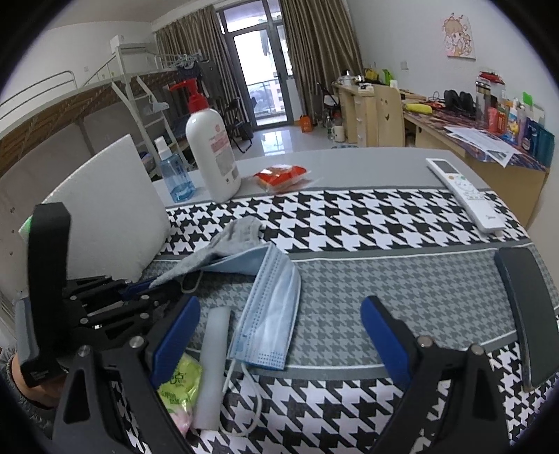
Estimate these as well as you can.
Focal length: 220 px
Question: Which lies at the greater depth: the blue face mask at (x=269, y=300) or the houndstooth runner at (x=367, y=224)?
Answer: houndstooth runner

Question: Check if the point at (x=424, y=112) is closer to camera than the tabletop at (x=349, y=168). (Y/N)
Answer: N

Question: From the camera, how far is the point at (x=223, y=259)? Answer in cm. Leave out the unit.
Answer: 19.5

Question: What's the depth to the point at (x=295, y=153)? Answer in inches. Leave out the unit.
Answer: 16.8

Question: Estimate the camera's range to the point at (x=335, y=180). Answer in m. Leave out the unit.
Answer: 0.321

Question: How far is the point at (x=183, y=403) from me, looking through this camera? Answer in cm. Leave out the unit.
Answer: 10.6

